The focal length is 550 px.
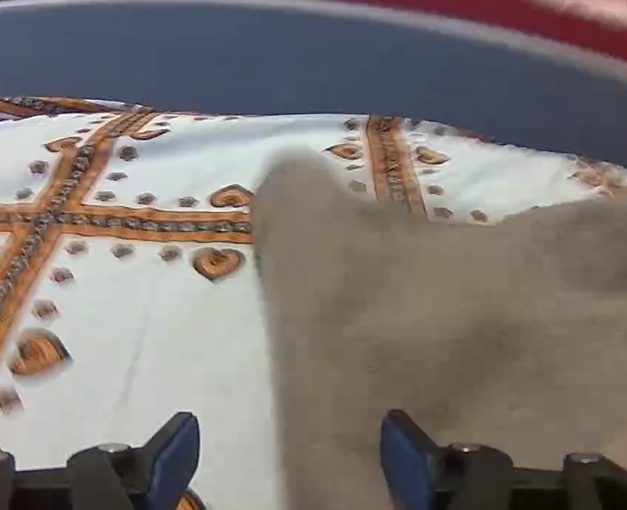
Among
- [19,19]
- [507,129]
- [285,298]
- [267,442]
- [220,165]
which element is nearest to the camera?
[267,442]

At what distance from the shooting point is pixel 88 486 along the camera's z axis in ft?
0.26

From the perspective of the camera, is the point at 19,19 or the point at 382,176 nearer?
the point at 382,176

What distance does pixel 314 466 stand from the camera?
17.5 cm

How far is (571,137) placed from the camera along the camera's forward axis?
981mm

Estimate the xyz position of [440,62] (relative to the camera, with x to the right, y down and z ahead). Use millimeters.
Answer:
(221, -336, 894)

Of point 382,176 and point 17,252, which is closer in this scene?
point 17,252

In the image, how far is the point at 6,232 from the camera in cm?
26.9

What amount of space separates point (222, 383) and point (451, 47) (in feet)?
2.73

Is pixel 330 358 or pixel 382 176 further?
pixel 382 176

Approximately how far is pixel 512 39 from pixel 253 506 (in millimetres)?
931

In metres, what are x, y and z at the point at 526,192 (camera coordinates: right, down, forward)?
(0.151, -0.046, 0.367)

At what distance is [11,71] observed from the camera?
847mm

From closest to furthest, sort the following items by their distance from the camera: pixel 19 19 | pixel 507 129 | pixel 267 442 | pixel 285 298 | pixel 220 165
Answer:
pixel 267 442 → pixel 285 298 → pixel 220 165 → pixel 19 19 → pixel 507 129

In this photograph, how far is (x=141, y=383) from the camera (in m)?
0.21

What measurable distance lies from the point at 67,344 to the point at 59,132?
0.677ft

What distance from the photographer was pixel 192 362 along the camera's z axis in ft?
0.72

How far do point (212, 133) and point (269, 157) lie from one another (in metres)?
0.05

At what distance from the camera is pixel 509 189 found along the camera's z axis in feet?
1.20

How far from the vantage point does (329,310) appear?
221 millimetres

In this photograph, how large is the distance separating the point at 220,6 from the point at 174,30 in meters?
0.09

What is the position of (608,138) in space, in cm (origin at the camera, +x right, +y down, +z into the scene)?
(59.9, -24.5, 98.4)

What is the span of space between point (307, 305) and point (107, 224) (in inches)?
5.03
